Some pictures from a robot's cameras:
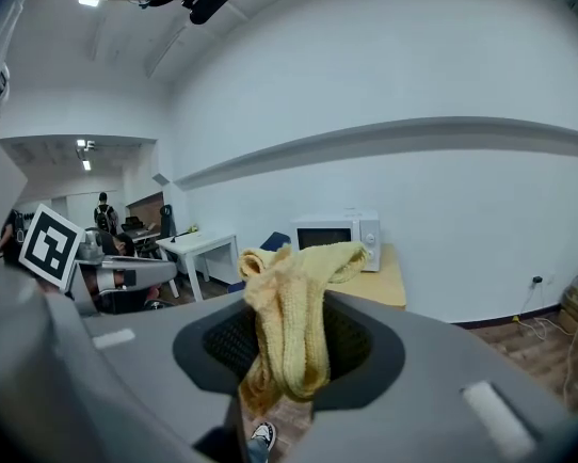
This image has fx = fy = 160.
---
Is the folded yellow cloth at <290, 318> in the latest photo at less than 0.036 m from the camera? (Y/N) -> N
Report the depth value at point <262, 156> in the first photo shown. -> Point <262, 156> in the first photo shown has a depth from the camera of 1.34 m.
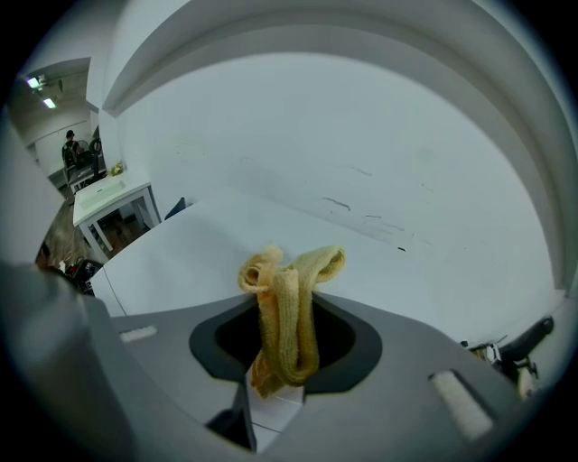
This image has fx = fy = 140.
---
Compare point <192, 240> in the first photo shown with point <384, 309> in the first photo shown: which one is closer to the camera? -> Comparing how far point <192, 240> in the first photo shown and point <384, 309> in the first photo shown are from the camera, the nearer is point <384, 309> in the first photo shown.
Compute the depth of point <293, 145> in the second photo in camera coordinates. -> Looking through the camera, point <293, 145> in the second photo is about 0.31 m away.
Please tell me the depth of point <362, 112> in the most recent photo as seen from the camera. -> Measured from the camera, point <362, 112> in the most recent photo is 0.22 m away.
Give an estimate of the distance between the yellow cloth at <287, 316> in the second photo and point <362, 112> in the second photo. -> The vector from the yellow cloth at <287, 316> in the second photo to point <362, 112> in the second photo has a length of 0.38 m.
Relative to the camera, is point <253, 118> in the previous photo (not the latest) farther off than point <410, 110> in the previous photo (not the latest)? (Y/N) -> Y
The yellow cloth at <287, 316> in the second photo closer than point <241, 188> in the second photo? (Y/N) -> Y
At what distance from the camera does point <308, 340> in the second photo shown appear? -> The z-distance from the camera to point <308, 340> in the second photo shown is 0.08 m.
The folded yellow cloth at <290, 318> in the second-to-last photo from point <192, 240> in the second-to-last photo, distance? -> Measured point to point, the folded yellow cloth at <290, 318> in the second-to-last photo and point <192, 240> in the second-to-last photo are 1.71 m apart.
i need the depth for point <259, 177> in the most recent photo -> Point <259, 177> in the most recent photo sits 0.39 m from the camera.
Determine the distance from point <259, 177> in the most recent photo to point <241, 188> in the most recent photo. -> The real-world distance between point <259, 177> in the most recent photo and point <241, 188> in the most recent photo is approximately 0.09 m.
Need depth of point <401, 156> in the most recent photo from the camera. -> The distance between the lens and point <401, 156> in the most recent photo is 0.23 m.
